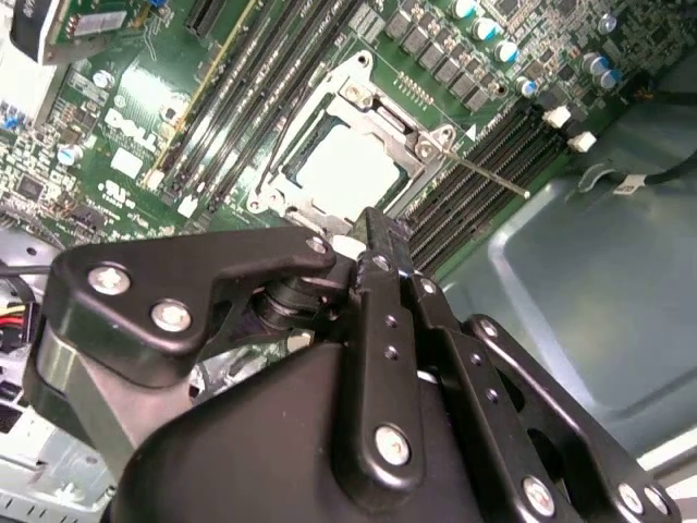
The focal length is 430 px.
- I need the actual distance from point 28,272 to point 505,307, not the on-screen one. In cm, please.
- 26 cm
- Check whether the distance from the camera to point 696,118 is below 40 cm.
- Yes
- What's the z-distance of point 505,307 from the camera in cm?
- 22 cm
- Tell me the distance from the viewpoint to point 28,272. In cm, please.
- 24 cm
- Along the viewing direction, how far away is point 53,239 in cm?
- 25 cm
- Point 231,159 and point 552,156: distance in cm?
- 17 cm
